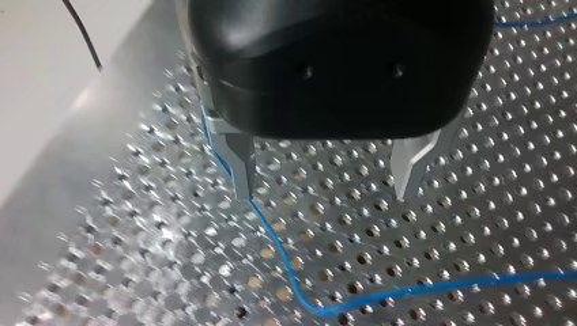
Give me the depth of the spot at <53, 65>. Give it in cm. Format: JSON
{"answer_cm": 32.0}
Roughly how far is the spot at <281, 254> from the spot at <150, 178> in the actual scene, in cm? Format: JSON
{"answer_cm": 10.4}
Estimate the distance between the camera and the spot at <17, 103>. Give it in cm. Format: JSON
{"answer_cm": 30.4}
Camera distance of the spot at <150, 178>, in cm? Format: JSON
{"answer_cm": 28.5}
